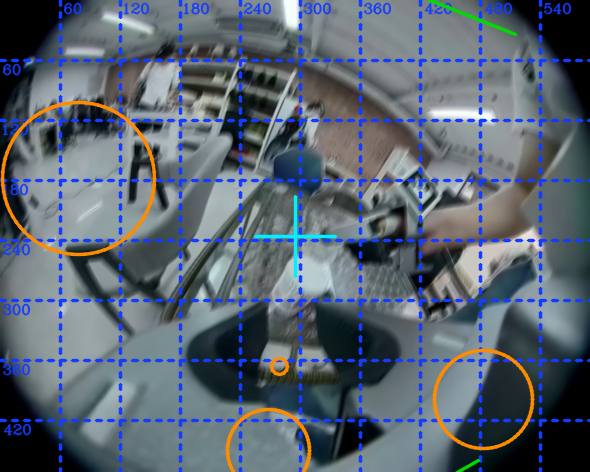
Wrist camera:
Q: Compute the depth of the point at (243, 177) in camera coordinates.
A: 2.17 m
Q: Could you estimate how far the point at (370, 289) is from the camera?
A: 0.31 m
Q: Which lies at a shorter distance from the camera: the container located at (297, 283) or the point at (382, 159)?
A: The container located at (297, 283)
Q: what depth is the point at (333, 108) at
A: 2.30 m
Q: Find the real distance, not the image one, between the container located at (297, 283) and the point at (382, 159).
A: 3.90 m
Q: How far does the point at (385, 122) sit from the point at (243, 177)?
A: 3.37 m
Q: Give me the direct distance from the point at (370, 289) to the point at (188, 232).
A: 0.48 m
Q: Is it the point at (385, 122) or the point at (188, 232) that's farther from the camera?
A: The point at (385, 122)
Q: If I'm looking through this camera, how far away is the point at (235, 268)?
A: 0.21 m
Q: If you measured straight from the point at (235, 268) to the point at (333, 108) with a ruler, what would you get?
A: 3.54 m
